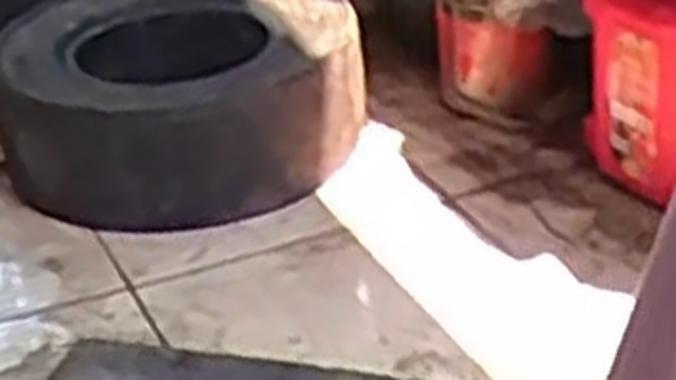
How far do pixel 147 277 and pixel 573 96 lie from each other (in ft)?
1.844

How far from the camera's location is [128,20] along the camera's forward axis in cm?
180.6

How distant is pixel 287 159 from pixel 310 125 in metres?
0.051

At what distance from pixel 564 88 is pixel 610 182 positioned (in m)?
0.148

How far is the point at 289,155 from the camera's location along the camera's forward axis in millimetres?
1683

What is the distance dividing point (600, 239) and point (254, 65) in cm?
44.3

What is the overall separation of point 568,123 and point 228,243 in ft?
1.446

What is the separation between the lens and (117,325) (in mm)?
1553

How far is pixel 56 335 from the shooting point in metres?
1.532

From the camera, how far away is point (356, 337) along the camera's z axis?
1497mm

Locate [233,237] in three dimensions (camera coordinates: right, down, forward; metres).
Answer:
(-0.121, 0.055, 1.676)

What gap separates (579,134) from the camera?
5.771ft

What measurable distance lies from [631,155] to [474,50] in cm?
29.2

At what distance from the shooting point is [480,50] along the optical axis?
1.874 metres

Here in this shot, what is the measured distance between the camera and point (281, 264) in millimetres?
1638

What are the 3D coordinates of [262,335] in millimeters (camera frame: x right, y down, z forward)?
(-79, 151, 1501)

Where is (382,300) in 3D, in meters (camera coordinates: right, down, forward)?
(0.048, 0.120, 1.569)

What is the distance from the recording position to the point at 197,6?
1.846 m
